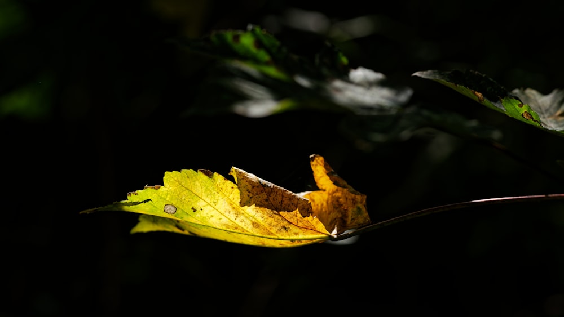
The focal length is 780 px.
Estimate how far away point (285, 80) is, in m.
0.321
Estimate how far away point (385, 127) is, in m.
0.318
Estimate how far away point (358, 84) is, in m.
0.314
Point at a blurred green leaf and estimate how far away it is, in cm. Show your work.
Location: (286, 79)
Opposite edges: (181, 42), (410, 96)
Size in pixels = sqrt((410 - 181)^2 + (96 - 42)^2) = 235 px
True size ≈ 9.5 cm
Depth = focal length * true size / size in pixels = 780 * 9.5 / 235 = 31.5 cm
